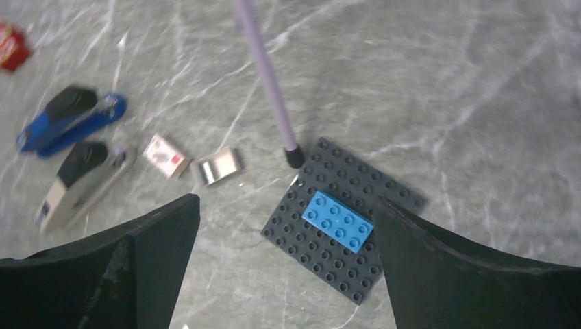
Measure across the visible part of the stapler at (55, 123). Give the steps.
True span ~ 13.8 cm
Edges: (17, 145), (112, 92)
Apparent span = sqrt((112 - 17)**2 + (145 - 92)**2) = 109 px
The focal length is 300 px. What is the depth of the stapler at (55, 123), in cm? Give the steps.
Depth = focal length * true span / apparent span = 300 * 13.8 / 109 = 38.0 cm
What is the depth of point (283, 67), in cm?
35.5
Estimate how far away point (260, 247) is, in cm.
33.8
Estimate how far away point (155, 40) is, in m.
0.401
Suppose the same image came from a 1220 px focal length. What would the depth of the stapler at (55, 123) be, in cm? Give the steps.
Depth = focal length * true span / apparent span = 1220 * 13.8 / 109 = 154.5 cm
